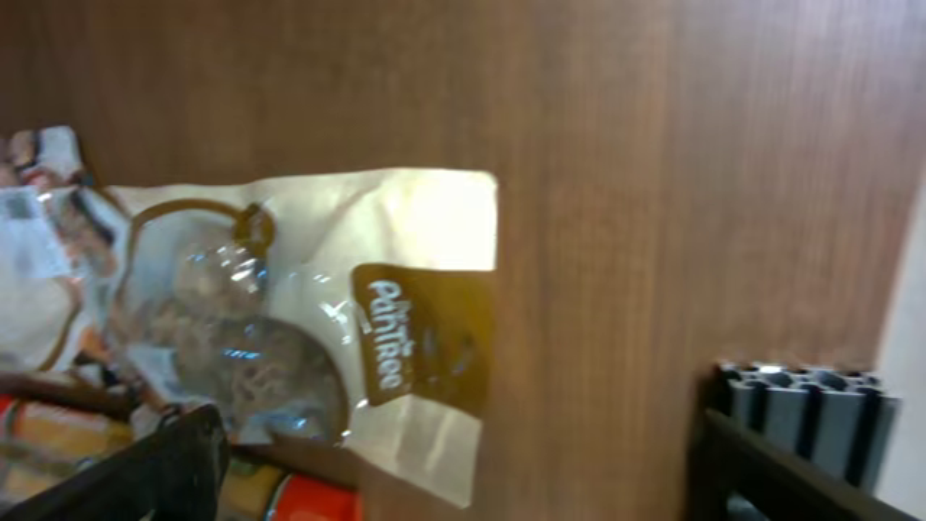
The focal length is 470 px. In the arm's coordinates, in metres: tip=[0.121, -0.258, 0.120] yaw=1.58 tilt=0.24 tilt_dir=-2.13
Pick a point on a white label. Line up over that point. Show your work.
White label: at (34, 246)
Spot straight below the gripper: (517, 252)
Gap right in the picture ≈ -0.257 m
Gap up in the picture ≈ -0.006 m
Picture right, in the arm's axes = (cos(yaw), sin(yaw)) = (cos(1.58), sin(1.58)) = (-0.009, 1.000)
Picture up, in the arm's axes = (-sin(yaw), cos(yaw)) = (-1.000, -0.009)
Move = gap right × picture right + gap up × picture up = -0.257 × (-0.009, 1.000) + (-0.006) × (-1.000, -0.009) = (0.008, -0.257) m
Target = tip + move = (0.121, -0.258) + (0.008, -0.257) = (0.129, -0.515) m
Distance to move = √(0.008² + (-0.257)²) = 0.257 m
Lined up before the move (within 0.02 m)? 0.257 ≥ 0.02, so no
